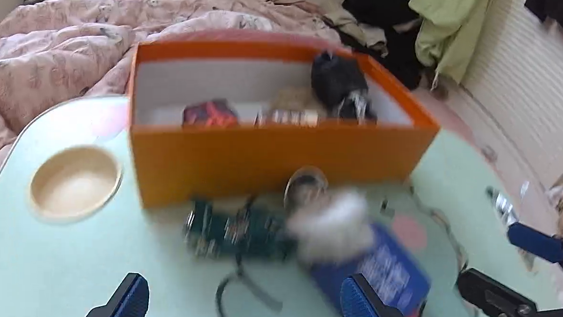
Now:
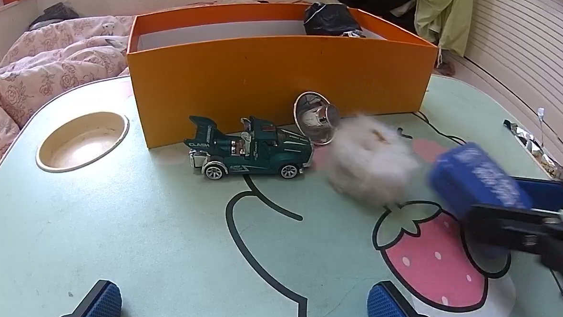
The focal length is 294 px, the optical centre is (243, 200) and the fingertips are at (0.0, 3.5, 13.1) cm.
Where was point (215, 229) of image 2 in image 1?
[205, 310]
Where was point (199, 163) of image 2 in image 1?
[194, 241]
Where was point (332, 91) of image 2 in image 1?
[326, 166]
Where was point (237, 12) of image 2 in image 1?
[244, 51]
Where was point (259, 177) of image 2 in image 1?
[248, 261]
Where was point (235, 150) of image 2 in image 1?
[228, 231]
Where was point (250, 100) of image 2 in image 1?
[248, 176]
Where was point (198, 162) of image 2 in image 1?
[192, 240]
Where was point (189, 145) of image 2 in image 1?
[186, 224]
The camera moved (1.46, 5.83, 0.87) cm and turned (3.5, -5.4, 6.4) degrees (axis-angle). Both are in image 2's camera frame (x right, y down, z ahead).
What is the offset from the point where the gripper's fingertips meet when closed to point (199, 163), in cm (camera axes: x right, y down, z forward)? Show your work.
Same point in image 1: (194, 241)
Lens distortion: small
Without the rotation = (194, 241) rotated by (-3.5, 5.4, -6.4) degrees = (228, 263)
Parallax in y = 263 − 163 = 100 px
Pixels from centre = 263 − 200 = 63 px
Depth = (focal length × move down − pixels from centre × move ahead) / parallax = (294 × 5.83 − 63 × 0.87) / 100 = (1714.02 − 54.81) / 100 = 1659.21 / 100 = 16.6 cm
Right of the camera = (x − centre x) × depth / focal length = (199 − 243) × 16.6 / 294 = -2.5 cm
Down from the camera = (y − centre y) × depth / focal length = (163 − 200) × 16.6 / 294 = -2.1 cm
Offset = (right, down, depth) − fingertips = (-2.5, -2.1, 16.6) − (0.0, 3.5, 13.1) = (-2.5, -5.6, 3.5) cm
Between the fingers? no
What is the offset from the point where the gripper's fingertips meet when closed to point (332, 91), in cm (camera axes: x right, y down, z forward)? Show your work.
Same point in image 1: (326, 166)
Lens distortion: too large to triangulate
Depth ≈ 19.1 cm
Right of the camera ≈ 6.3 cm
Down from the camera ≈ -7.7 cm
Offset = (right, down, depth) − fingertips = (6.3, -7.7, 19.1) − (0.0, 3.5, 13.1) = (6.3, -11.2, 6.0) cm
Between the fingers? no
